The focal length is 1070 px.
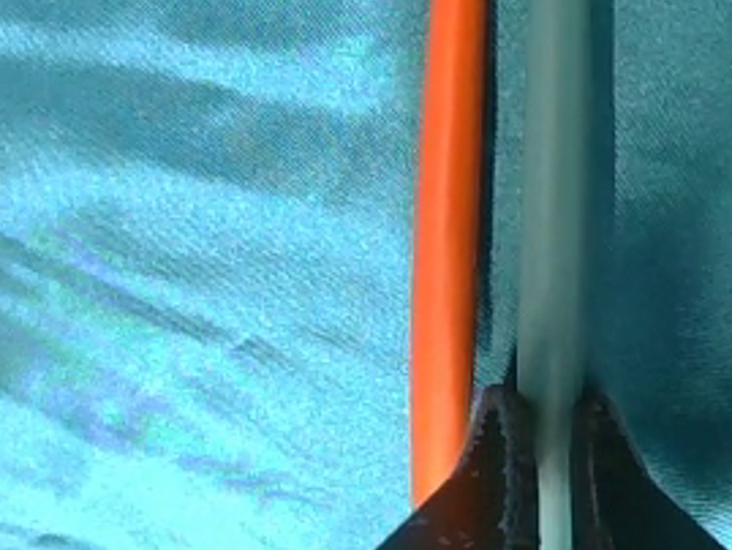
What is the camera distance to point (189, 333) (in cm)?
17.8

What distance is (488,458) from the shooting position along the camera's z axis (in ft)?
0.367

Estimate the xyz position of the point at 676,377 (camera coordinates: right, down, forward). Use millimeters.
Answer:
(40, 13, 133)

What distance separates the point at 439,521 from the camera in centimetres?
9.6

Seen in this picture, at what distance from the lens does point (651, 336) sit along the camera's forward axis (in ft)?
0.430

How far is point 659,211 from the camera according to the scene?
0.120 meters

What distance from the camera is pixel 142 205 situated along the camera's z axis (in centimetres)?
16.4

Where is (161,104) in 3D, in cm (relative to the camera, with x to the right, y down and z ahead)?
(-2.6, -2.3, 14.9)

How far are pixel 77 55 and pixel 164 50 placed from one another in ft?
0.049

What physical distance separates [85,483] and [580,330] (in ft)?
0.424

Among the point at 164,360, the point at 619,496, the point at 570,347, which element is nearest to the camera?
the point at 619,496

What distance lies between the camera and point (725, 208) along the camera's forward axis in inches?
4.56

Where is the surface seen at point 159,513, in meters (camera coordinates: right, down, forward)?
(-0.039, 0.047, 0.219)

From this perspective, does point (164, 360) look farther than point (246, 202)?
Yes

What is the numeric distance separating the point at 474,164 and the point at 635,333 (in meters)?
0.030

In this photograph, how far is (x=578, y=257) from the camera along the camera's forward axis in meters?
0.125

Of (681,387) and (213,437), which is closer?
(681,387)

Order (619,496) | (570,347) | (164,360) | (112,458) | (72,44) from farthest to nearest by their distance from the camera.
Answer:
(112,458), (164,360), (72,44), (570,347), (619,496)

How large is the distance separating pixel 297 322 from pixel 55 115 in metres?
0.045

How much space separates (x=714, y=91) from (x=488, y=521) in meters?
0.051

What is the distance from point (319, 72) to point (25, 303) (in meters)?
0.085

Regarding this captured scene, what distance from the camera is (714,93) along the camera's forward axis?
109mm

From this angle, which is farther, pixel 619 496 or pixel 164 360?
pixel 164 360
